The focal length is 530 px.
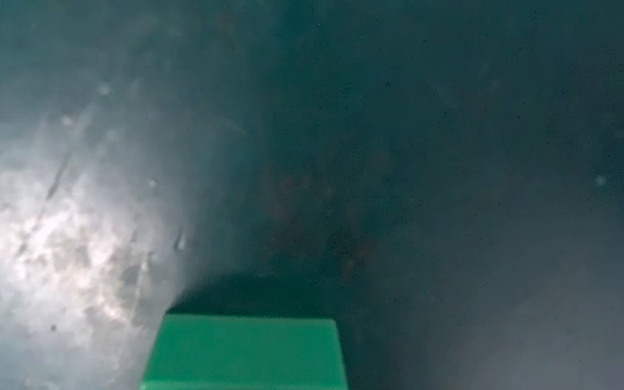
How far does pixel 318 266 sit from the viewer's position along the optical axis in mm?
99

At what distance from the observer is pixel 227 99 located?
0.089 metres

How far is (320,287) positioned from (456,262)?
0.082ft

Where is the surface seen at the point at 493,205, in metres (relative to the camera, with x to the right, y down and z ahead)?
(0.031, 0.002, 0.099)

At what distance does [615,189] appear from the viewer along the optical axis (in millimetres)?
100

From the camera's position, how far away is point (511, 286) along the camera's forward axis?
103 millimetres

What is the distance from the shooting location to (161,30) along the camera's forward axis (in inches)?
3.36

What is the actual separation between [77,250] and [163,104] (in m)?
0.031

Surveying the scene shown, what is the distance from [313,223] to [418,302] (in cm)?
2.5

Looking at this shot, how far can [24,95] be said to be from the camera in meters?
0.085

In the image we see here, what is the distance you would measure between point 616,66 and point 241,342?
0.240 ft

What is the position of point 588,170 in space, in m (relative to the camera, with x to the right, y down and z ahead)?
(0.046, -0.003, 0.098)

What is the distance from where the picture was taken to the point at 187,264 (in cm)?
9.6

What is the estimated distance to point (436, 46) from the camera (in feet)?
0.296

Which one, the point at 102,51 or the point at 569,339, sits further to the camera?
the point at 569,339

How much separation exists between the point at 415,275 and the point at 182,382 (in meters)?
0.047

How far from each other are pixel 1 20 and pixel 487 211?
0.088m

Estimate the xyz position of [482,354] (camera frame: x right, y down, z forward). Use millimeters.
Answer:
(32, 29, 107)

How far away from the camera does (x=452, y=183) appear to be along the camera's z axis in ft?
0.318
